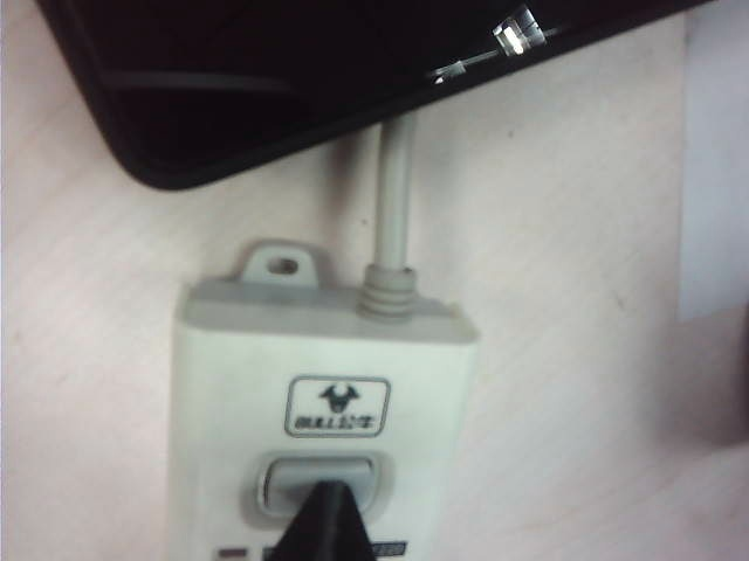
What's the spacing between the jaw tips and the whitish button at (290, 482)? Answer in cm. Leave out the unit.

1.0

